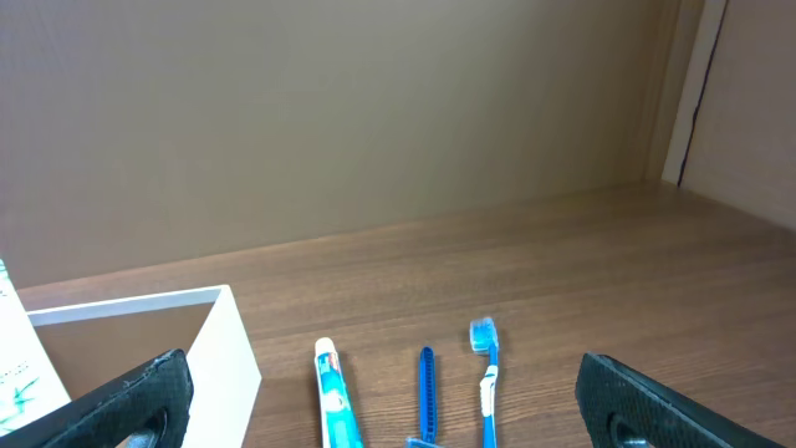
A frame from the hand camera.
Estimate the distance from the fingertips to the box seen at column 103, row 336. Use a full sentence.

The Euclidean distance from the gripper fingertips to the box seen at column 103, row 336 is 33.4 cm.

